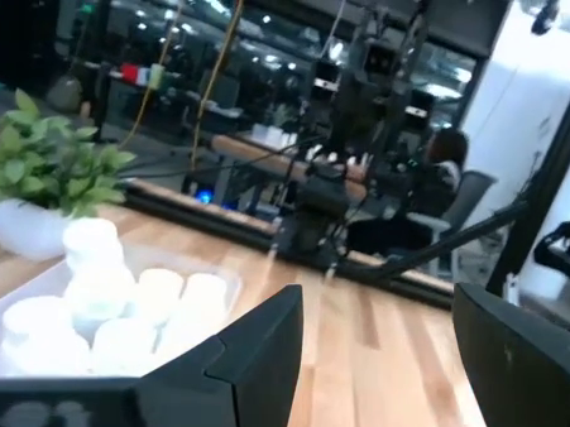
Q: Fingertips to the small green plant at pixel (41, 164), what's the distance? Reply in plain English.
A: The gap is 43.7 centimeters.
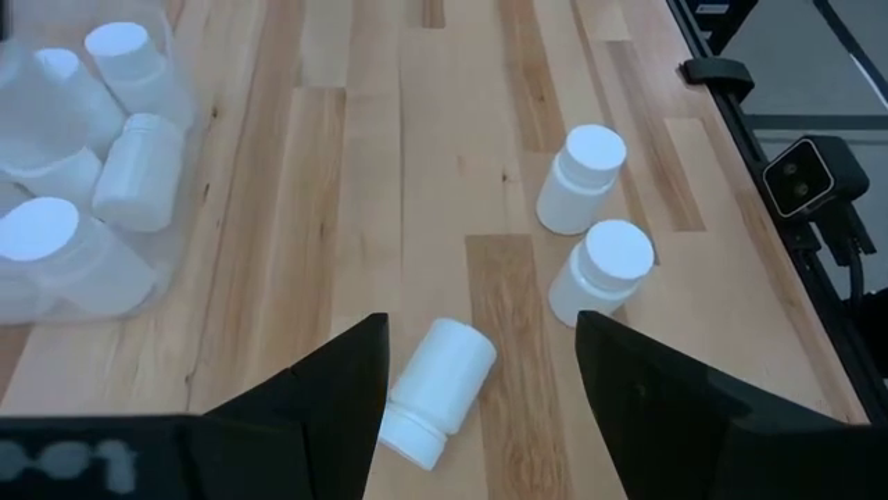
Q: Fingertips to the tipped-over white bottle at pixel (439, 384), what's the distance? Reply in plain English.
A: The gap is 12.3 centimeters.
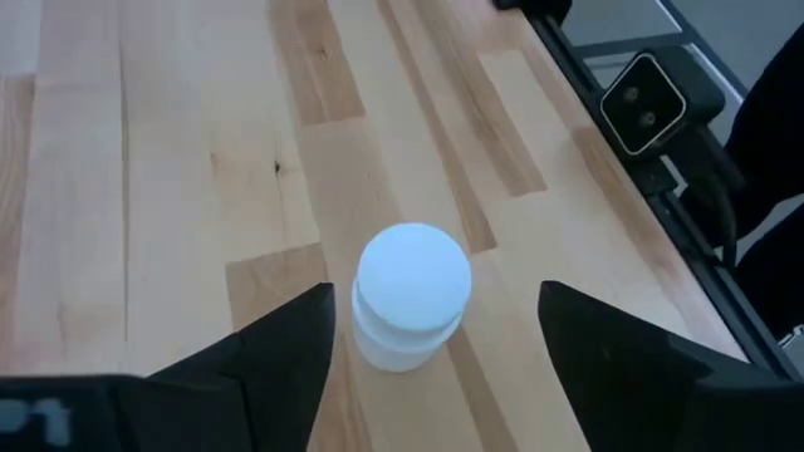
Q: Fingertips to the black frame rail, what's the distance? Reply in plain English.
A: The gap is 19.7 centimeters.
